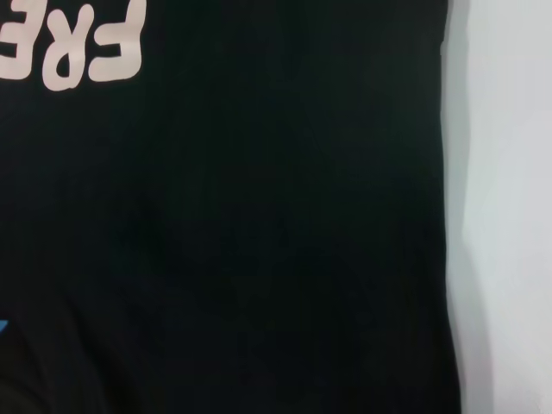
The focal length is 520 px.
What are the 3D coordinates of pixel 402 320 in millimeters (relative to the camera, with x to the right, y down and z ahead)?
(48, 44, 207)

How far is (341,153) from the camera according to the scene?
0.740ft

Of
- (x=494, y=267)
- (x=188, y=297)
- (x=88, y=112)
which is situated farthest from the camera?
(x=88, y=112)

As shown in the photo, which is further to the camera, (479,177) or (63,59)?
(63,59)

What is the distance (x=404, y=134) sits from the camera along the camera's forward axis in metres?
0.217

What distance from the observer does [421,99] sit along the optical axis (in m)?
0.217

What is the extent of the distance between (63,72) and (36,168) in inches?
2.23

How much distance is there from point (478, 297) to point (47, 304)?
0.684ft

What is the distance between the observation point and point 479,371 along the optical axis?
0.647 feet

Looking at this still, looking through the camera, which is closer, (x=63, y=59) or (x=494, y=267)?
(x=494, y=267)

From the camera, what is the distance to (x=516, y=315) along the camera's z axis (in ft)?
0.639

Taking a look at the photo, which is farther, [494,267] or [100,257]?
[100,257]

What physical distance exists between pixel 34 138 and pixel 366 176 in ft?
0.634

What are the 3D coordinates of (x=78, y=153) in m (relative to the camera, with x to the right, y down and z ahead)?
(-0.108, -0.029, 0.283)

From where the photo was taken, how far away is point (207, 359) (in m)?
0.233

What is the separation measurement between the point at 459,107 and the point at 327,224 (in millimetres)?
72

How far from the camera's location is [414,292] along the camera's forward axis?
8.13 inches

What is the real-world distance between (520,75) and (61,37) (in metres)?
0.244

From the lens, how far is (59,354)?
262 mm

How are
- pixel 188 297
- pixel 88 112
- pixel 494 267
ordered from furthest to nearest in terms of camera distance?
1. pixel 88 112
2. pixel 188 297
3. pixel 494 267

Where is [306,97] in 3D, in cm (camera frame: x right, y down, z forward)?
(1.2, -5.0, 23.6)

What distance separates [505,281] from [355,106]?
93mm

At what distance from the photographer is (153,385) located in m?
0.241
